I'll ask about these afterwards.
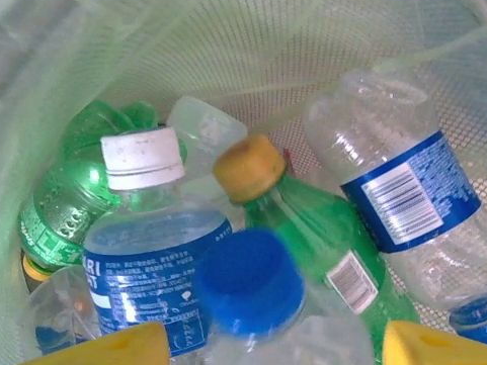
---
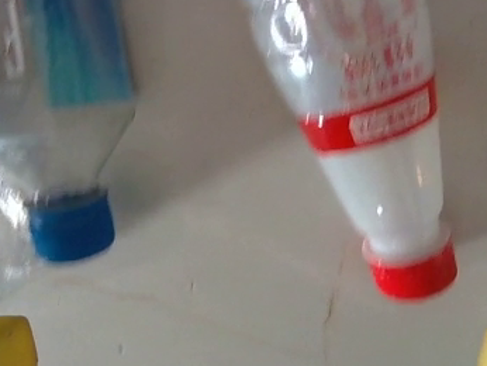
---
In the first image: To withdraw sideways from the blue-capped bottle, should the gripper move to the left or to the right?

Left.

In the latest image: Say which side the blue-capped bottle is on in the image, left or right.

Left.

